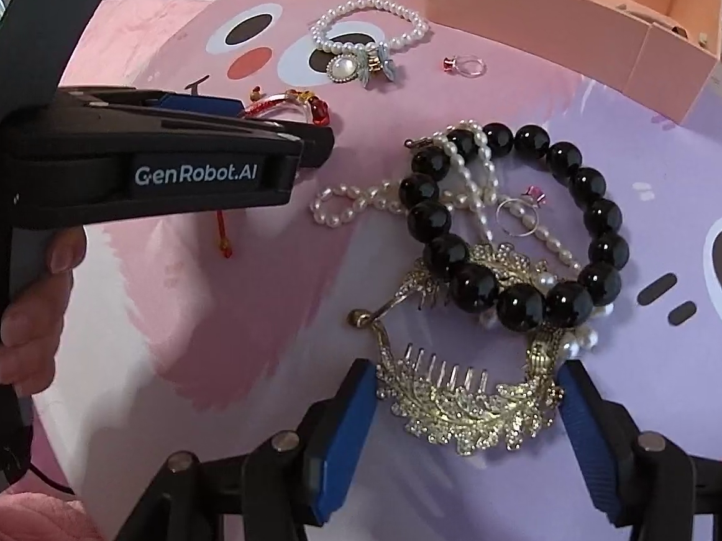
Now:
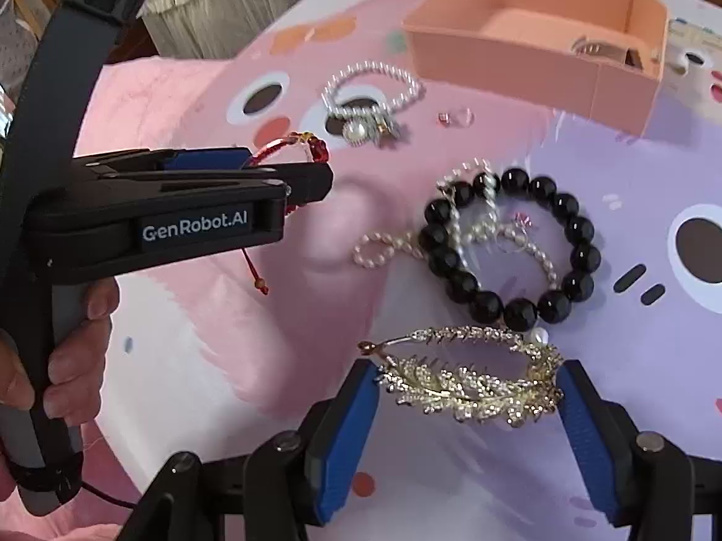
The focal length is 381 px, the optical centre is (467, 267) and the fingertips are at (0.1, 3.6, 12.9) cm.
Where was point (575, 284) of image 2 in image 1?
[597, 282]
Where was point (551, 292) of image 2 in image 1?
[568, 284]
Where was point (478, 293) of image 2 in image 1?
[467, 266]
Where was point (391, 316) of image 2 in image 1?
[349, 292]
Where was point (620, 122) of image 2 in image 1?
[658, 103]
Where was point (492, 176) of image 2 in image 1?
[503, 133]
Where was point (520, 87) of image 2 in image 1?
[546, 43]
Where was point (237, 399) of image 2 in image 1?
[153, 371]
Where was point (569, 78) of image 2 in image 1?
[608, 41]
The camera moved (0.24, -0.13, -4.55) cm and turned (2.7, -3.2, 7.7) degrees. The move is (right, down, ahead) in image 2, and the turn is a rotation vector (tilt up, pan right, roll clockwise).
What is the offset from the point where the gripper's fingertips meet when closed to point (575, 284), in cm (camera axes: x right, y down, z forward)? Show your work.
Same point in image 1: (597, 282)
Lens distortion: small
Without the rotation = (597, 282) rotated by (-2.7, 3.2, -7.7) degrees = (624, 281)
Shift in x = 624 - 575 = 49 px
Pixels from centre = 624 - 467 = 157 px
Depth = (focal length * move right - pixels from centre * move ahead) / shift = (381 * 0.24 - 157 * (-4.55)) / 49 = (91.44 - (-714.35)) / 49 = 805.79 / 49 = 16.4 cm
Right of the camera ~ 4.8 cm
Down from the camera ~ 0.8 cm
From the fingertips = (right, down, depth) - fingertips = (4.8, 0.8, 16.4) - (0.1, 3.6, 12.9) = (4.7, -2.8, 3.5) cm
Is that point where the fingertips would close? no
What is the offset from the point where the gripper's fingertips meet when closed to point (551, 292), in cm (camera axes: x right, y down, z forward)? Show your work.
Same point in image 1: (568, 284)
Lens distortion: small
Without the rotation = (568, 284) rotated by (-2.7, 3.2, -7.7) degrees = (594, 287)
Shift in x = 594 - 551 = 43 px
Pixels from centre = 594 - 467 = 127 px
Depth = (focal length * move right - pixels from centre * move ahead) / shift = (381 * 0.24 - 127 * (-4.55)) / 43 = (91.44 - (-577.85)) / 43 = 669.29 / 43 = 15.6 cm
Right of the camera = (x - centre x) * depth / focal length = (551 - 467) * 15.6 / 381 = 3.4 cm
Down from the camera = (y - centre y) * depth / focal length = (292 - 267) * 15.6 / 381 = 1.0 cm
From the fingertips = (right, down, depth) - fingertips = (3.4, 1.0, 15.6) - (0.1, 3.6, 12.9) = (3.3, -2.6, 2.7) cm
Is that point where the fingertips would close? no
